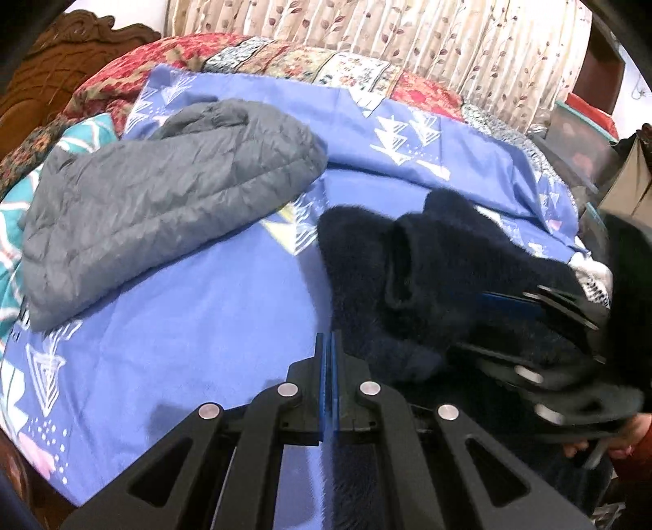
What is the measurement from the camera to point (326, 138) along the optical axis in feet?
1.392

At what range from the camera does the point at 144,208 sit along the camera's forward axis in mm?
211

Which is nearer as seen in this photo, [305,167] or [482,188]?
[305,167]

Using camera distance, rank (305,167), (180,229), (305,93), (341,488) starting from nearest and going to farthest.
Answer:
(341,488)
(180,229)
(305,167)
(305,93)

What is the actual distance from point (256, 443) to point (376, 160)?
0.490 meters

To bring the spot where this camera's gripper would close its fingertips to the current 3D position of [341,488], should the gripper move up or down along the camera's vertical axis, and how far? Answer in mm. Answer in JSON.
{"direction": "down", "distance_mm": 139}

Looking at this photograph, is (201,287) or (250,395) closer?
(250,395)

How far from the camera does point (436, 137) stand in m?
0.479

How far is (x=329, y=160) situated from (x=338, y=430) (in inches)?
17.73

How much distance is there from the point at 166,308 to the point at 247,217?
15.1 cm

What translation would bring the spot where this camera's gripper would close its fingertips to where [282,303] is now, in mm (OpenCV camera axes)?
(-45, -7, 128)

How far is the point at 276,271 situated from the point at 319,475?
217 mm

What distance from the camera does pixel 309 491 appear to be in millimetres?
148

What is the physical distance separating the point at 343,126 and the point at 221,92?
284 mm

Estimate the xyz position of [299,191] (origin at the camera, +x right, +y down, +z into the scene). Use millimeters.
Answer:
(-40, -129, 361)

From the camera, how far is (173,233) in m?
0.237

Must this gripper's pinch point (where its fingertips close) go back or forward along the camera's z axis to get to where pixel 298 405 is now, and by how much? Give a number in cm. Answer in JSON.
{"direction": "back", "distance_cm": 5.7}

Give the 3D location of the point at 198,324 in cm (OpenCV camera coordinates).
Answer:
(-12.7, 4.7, 22.5)

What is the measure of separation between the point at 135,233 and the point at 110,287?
67mm

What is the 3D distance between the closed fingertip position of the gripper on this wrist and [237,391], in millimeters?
119

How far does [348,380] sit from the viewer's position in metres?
0.084

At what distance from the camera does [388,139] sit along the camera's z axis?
46.2cm

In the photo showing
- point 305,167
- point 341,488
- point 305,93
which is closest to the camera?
point 341,488

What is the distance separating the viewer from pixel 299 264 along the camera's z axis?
29.7cm

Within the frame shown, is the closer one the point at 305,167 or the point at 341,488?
the point at 341,488

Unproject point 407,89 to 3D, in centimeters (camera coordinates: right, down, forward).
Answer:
(21.7, -49.8, 50.3)

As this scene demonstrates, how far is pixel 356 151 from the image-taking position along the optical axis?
1.436ft
